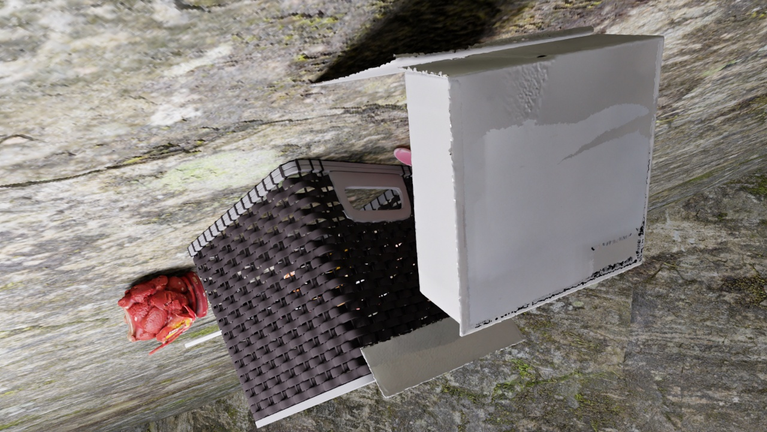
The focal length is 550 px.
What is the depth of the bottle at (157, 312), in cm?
77.3
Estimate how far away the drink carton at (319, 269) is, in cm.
101.3
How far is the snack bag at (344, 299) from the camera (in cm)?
122.4
